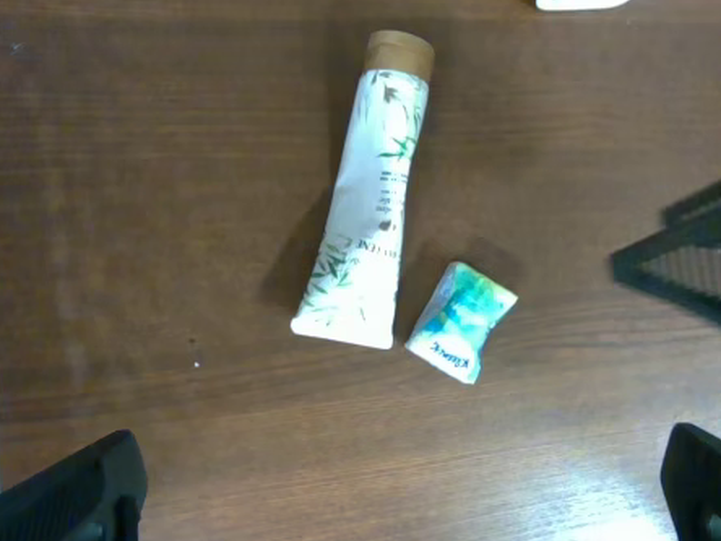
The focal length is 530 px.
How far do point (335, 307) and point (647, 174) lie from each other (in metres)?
0.29

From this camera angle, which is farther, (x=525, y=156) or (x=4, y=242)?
(x=525, y=156)

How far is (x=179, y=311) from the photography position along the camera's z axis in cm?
37.2

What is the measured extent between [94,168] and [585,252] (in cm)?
36.6

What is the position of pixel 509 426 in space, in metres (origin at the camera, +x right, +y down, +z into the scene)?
(0.115, 0.120, 0.397)

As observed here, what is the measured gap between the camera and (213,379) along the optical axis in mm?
372

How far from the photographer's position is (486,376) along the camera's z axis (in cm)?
39.6

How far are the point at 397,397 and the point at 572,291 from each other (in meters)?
0.16

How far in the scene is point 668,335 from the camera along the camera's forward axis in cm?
41.8

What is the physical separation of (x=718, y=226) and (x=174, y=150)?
0.33m

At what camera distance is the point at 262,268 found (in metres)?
0.38

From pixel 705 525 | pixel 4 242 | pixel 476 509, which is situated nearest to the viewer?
pixel 705 525

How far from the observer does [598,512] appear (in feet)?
1.32

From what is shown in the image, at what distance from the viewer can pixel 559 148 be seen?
1.355ft

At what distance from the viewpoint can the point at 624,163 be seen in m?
0.42

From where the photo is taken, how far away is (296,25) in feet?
1.28

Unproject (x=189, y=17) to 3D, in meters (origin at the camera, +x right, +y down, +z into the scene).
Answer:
(-0.120, -0.179, 0.382)

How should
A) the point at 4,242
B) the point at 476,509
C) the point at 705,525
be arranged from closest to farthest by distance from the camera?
the point at 705,525, the point at 4,242, the point at 476,509

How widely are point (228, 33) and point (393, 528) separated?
1.236ft

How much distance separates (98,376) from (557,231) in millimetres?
348

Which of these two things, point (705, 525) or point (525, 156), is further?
point (525, 156)

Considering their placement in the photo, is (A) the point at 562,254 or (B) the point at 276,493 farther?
(A) the point at 562,254

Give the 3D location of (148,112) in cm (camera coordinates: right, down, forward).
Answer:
(-14.5, -10.8, 37.6)
